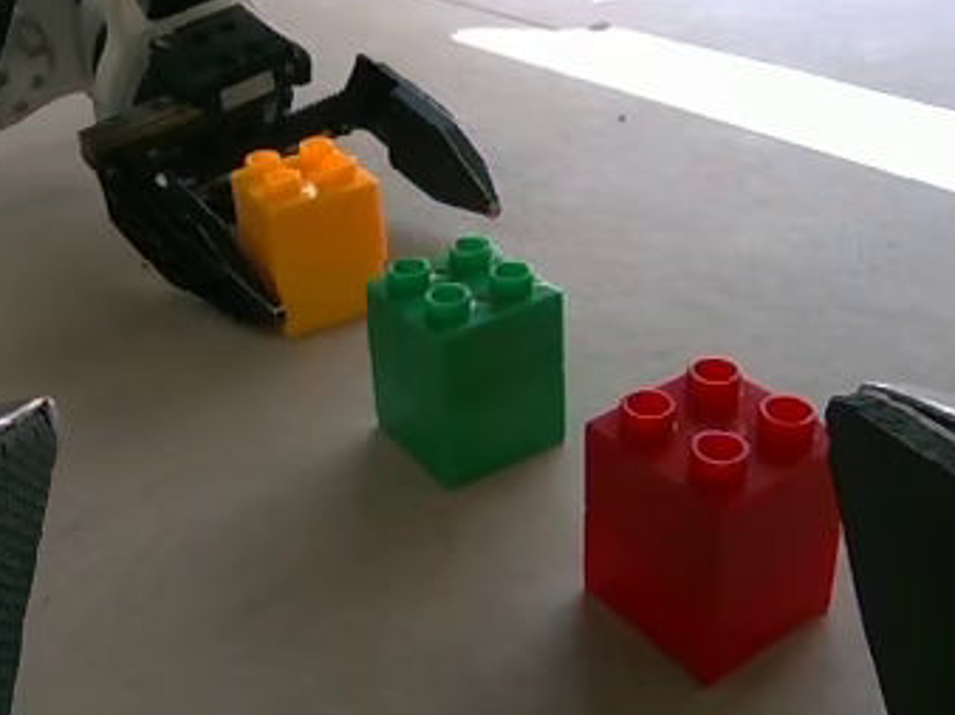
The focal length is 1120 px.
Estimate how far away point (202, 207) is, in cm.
32.6
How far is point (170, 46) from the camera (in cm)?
33.9
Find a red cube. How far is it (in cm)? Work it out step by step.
Location: (707, 512)
Endpoints: (712, 360), (712, 682)
Span in the image = 682 - 360 = 322 px
True span: about 5.5 cm
Distance from the camera = focal length * true span / span in the image = 1120 * 5.5 / 322 = 19.1 cm
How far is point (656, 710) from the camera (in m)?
0.184
